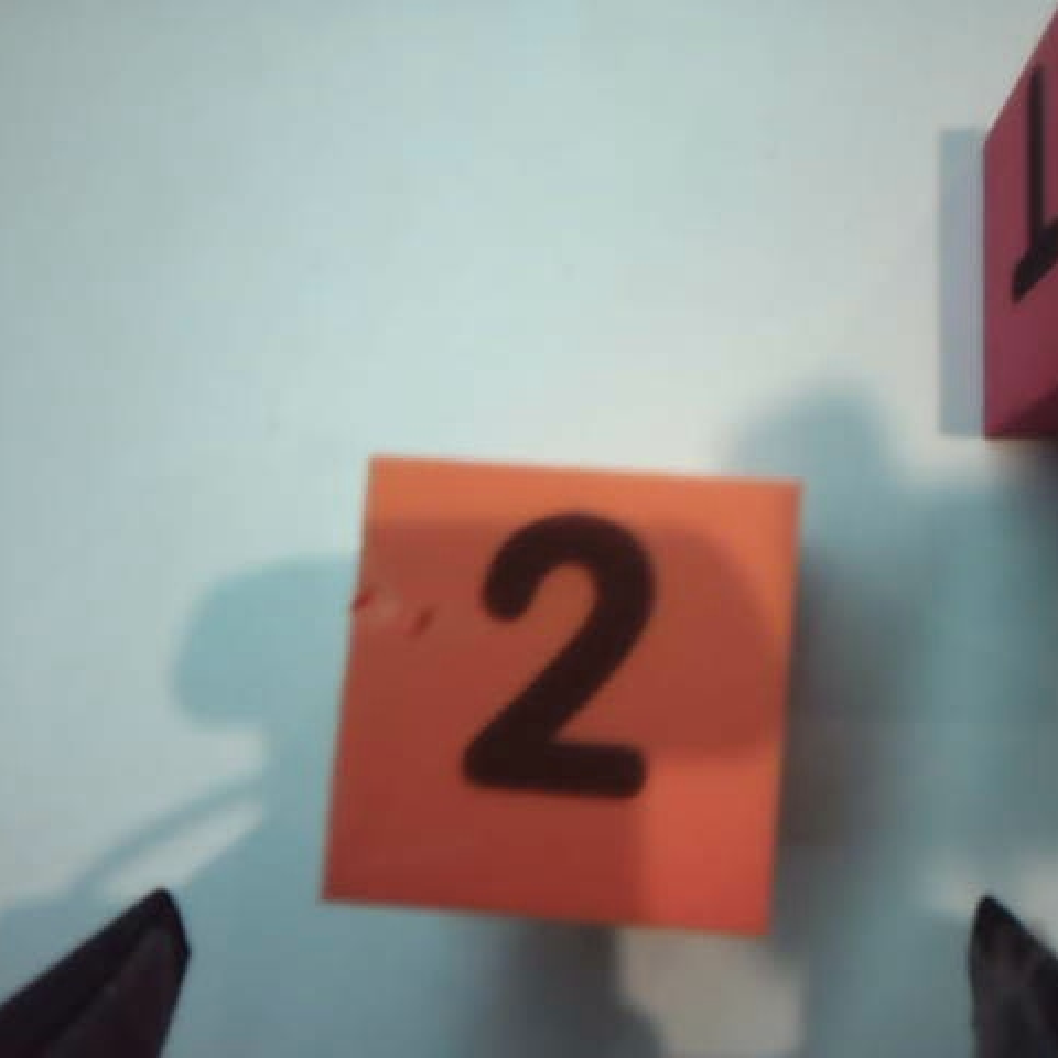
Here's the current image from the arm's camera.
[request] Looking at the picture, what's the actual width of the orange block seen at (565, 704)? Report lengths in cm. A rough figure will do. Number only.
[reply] 5
